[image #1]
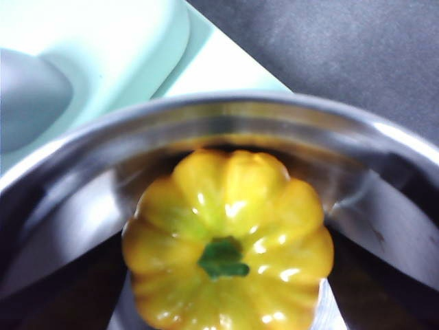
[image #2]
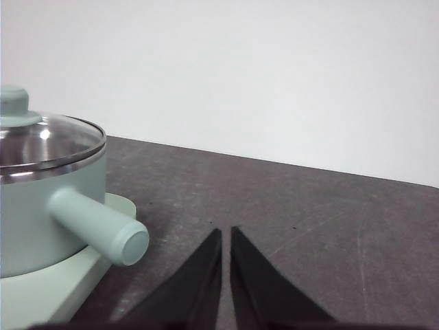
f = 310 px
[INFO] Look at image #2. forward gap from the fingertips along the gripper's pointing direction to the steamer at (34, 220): 4 inches
